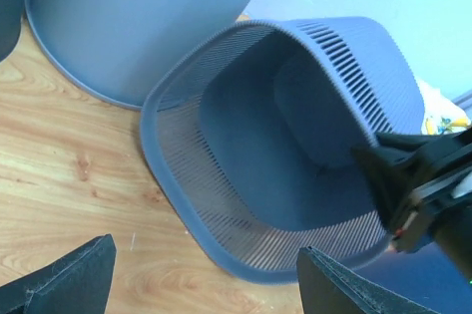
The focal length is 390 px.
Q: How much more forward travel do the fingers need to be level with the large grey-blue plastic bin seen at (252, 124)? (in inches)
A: 13.5 inches
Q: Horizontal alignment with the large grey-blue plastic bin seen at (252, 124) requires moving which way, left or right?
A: Right
